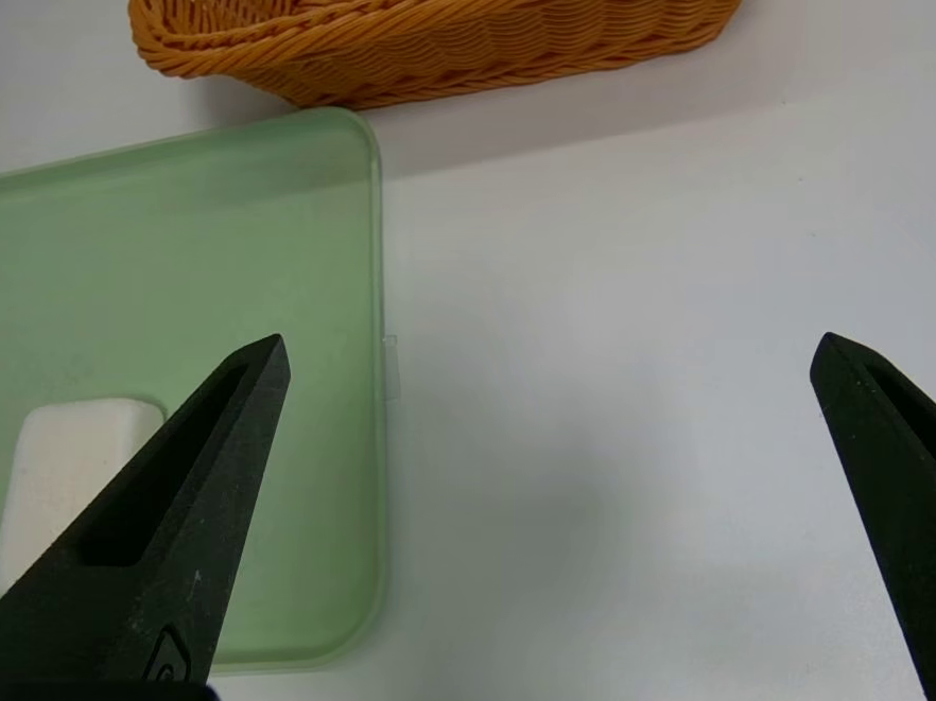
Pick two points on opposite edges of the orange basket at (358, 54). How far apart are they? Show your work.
True size ≈ 23.9 cm
Edge pixels: (140, 54), (665, 54)
Apparent size = 665 - 140 = 525 px
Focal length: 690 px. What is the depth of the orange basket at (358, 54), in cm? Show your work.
Distance = focal length * true size / apparent size = 690 * 23.9 / 525 = 31.4 cm
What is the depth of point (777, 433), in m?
0.27
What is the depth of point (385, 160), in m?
0.35
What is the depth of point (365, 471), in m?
0.30
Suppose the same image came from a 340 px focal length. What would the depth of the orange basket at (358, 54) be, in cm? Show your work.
Distance = focal length * true size / apparent size = 340 * 23.9 / 525 = 15.5 cm
